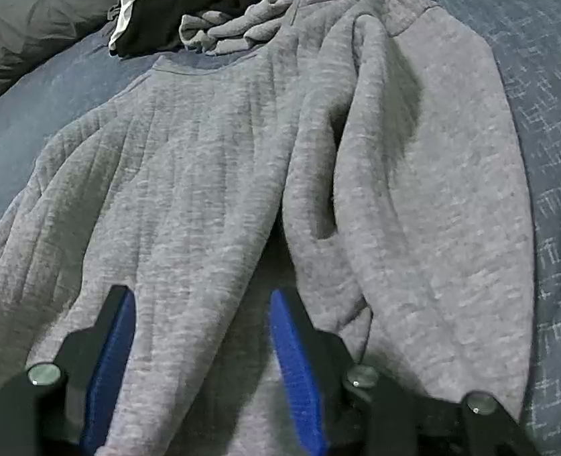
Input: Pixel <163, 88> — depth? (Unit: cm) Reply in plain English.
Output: It's roughly 36.9 cm from the lens.
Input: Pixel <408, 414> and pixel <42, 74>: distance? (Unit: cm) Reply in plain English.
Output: approx 97.5 cm
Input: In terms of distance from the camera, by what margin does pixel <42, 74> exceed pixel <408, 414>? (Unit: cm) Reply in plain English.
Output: Pixel <42, 74> is 70.0 cm farther back.
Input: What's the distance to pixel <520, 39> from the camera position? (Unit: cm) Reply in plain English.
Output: About 25.7 cm from the camera.
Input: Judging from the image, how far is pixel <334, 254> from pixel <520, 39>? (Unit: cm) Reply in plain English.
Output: Straight line: 23.5 cm.
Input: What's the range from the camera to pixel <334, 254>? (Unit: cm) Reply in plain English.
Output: About 19.0 cm from the camera.
